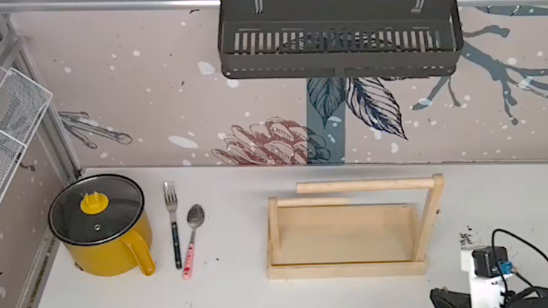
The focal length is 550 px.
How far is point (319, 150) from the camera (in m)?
1.244
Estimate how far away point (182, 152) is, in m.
1.238
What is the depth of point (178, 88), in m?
1.123
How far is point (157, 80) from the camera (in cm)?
110.6
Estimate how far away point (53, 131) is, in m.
1.164
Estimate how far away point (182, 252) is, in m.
1.080
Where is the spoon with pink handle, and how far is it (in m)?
(196, 215), 1.130 m
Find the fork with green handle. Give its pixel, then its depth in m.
(169, 188), 1.178 m
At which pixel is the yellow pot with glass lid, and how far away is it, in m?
(105, 224), 0.976 m
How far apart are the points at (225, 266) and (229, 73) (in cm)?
36.8
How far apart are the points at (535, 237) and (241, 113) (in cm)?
66.5
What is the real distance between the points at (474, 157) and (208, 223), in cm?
62.8
